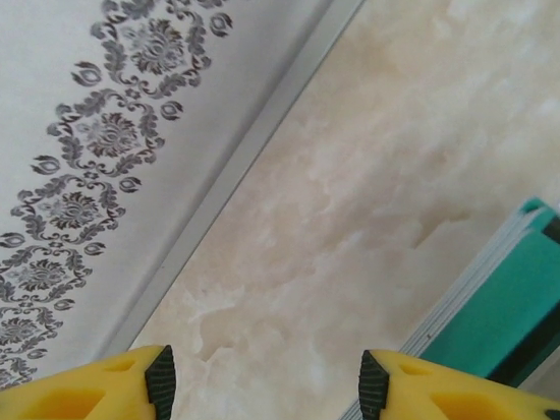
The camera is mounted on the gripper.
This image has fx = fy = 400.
the point at (325, 198) distance from lens: 0.22 meters.
3D distance between the credit cards at (515, 309) and the point at (325, 198): 0.13 meters.
the point at (147, 163) / the point at (155, 229) distance: 0.06 meters.
sensor-to-point at (435, 413) distance: 0.06 meters.
